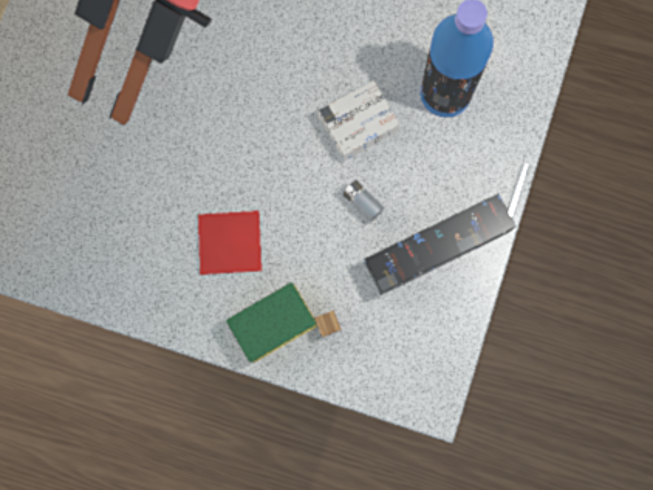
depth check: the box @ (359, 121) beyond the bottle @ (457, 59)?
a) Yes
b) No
a
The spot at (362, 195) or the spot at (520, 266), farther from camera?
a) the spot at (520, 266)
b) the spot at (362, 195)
a
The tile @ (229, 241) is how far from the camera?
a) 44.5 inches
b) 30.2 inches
b
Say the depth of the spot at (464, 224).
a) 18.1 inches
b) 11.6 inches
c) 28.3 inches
c
